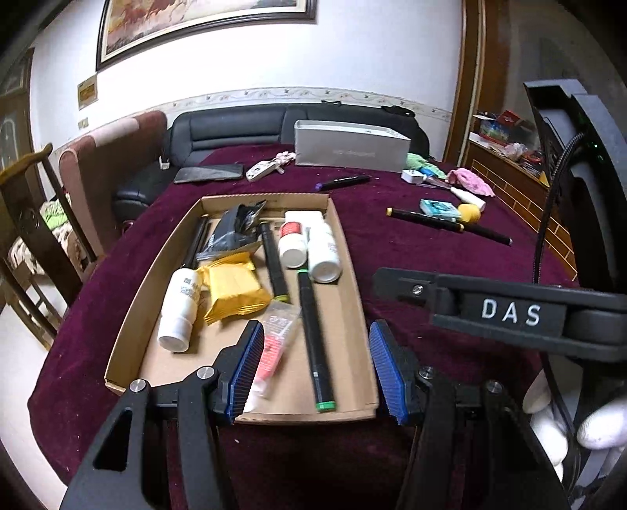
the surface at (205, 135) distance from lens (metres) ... 1.278
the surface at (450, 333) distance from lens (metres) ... 0.214
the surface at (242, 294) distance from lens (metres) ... 0.199
